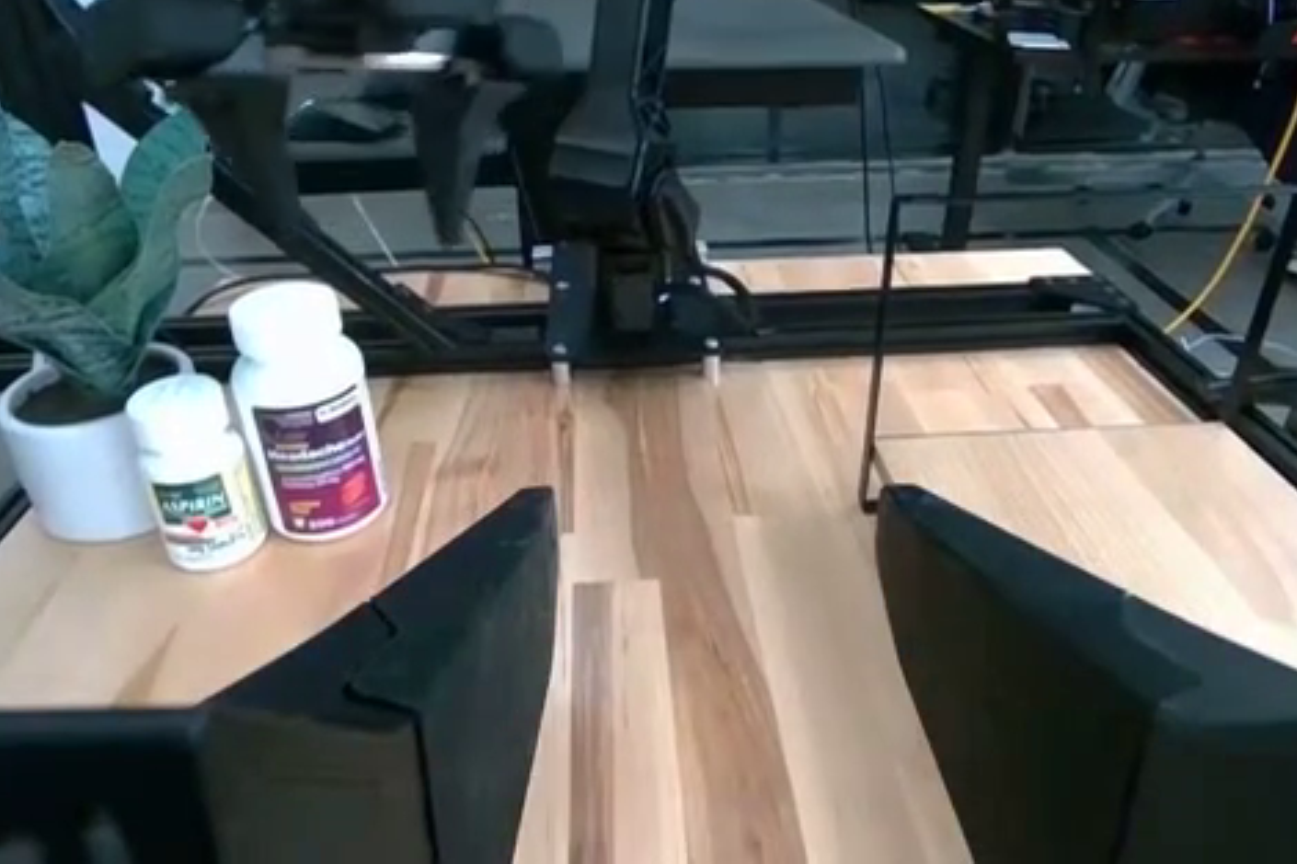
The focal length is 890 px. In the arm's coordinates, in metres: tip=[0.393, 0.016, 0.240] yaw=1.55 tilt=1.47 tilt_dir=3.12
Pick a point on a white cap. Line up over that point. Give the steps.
White cap: at (177, 409)
Going straight down, the gripper lands: below the picture
Error right in the picture ≈ -0.239 m
Error up in the picture ≈ 0.287 m
Picture right, in the arm's axes = (cos(yaw), sin(yaw)) = (cos(1.55), sin(1.55)) = (0.021, 1.000)
Picture up, in the arm's axes = (-sin(yaw), cos(yaw)) = (-1.000, 0.021)
Move = error right × picture right + error up × picture up = -0.239 × (0.021, 1.000) + 0.287 × (-1.000, 0.021) = (-0.292, -0.233) m
Goal = tip + move = (0.393, 0.016) + (-0.292, -0.233) = (0.101, -0.217) m
Length of the move = √((-0.292)² + (-0.233)²) = 0.374 m
Lined up to begin with (within 0.02 m)? 0.374 ≥ 0.02, so no
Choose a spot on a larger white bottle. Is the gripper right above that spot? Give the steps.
Larger white bottle: at (302, 393)
Going straight down, the gripper lands: below the picture
Error right in the picture ≈ -0.180 m
Error up in the picture ≈ 0.294 m
Picture right, in the arm's axes = (cos(yaw), sin(yaw)) = (cos(1.55), sin(1.55)) = (0.021, 1.000)
Picture up, in the arm's axes = (-sin(yaw), cos(yaw)) = (-1.000, 0.021)
Move = error right × picture right + error up × picture up = -0.180 × (0.021, 1.000) + 0.294 × (-1.000, 0.021) = (-0.298, -0.174) m
Goal = tip + move = (0.393, 0.016) + (-0.298, -0.174) = (0.095, -0.158) m
Length of the move = √((-0.298)² + (-0.174)²) = 0.345 m
Lined up (within 0.02 m)? 0.345 ≥ 0.02, so no
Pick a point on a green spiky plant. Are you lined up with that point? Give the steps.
Green spiky plant: at (67, 285)
Going straight down, the gripper lands: below the picture
Error right in the picture ≈ -0.299 m
Error up in the picture ≈ 0.322 m
Picture right, in the arm's axes = (cos(yaw), sin(yaw)) = (cos(1.55), sin(1.55)) = (0.021, 1.000)
Picture up, in the arm's axes = (-sin(yaw), cos(yaw)) = (-1.000, 0.021)
Move = error right × picture right + error up × picture up = -0.299 × (0.021, 1.000) + 0.322 × (-1.000, 0.021) = (-0.328, -0.292) m
Goal = tip + move = (0.393, 0.016) + (-0.328, -0.292) = (0.065, -0.276) m
Length of the move = √((-0.328)² + (-0.292)²) = 0.439 m
Lined up (within 0.02 m)? 0.439 ≥ 0.02, so no
